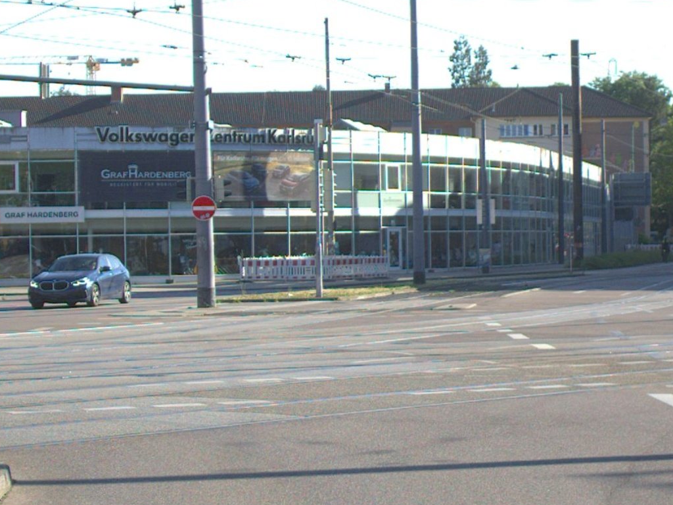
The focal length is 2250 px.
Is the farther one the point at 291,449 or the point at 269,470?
the point at 291,449

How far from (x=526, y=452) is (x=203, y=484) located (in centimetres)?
321

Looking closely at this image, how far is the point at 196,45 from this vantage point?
2011 inches

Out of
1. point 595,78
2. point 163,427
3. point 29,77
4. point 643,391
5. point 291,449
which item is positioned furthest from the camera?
point 595,78

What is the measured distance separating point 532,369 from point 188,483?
12677 mm

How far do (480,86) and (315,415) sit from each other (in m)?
41.5

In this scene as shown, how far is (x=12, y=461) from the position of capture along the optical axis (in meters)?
16.2

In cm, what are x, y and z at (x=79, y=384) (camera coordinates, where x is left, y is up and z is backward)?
(286, -146, -2505)

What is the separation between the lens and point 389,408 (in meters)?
21.0

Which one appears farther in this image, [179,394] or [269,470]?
[179,394]

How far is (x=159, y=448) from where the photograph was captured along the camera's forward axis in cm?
1731

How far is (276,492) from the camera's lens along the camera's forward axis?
575 inches

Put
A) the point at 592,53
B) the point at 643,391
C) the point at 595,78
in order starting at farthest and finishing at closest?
the point at 595,78
the point at 592,53
the point at 643,391

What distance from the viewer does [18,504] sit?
44.6 feet

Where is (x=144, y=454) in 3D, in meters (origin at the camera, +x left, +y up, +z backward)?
(1.44, -1.50, -16.82)

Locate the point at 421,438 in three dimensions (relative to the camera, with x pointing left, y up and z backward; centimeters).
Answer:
(-69, -149, -1818)

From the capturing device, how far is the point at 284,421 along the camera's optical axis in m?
19.6

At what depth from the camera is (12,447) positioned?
17.4m

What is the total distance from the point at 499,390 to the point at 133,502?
9784 mm

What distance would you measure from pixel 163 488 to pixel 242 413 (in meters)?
5.79

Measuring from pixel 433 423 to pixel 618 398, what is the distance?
335 cm

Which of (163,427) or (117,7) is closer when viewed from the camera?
(163,427)

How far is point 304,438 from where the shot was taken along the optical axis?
18072 mm
